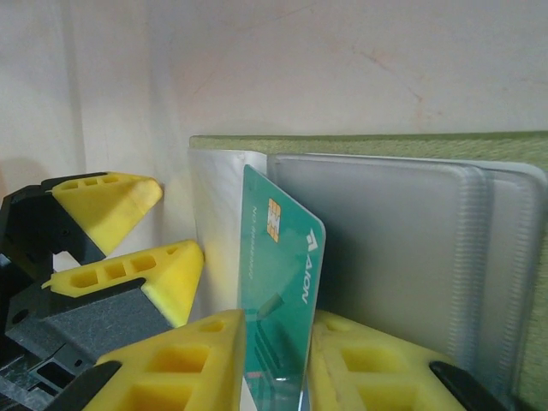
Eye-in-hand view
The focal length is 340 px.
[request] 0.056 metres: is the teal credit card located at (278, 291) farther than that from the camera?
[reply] yep
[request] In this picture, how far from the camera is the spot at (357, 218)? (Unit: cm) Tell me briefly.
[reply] The camera is separated from the spot at (357, 218) by 9.3 centimetres.
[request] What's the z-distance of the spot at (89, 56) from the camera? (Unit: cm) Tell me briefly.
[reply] From the viewpoint of this photo, the spot at (89, 56) is 42.3 centimetres away.
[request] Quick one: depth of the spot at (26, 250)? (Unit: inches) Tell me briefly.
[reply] The range from the camera to the spot at (26, 250) is 7.1 inches.
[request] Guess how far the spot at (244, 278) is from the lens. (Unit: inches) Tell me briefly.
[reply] From the lens, the spot at (244, 278) is about 4.9 inches away.
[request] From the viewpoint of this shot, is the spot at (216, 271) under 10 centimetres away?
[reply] nope
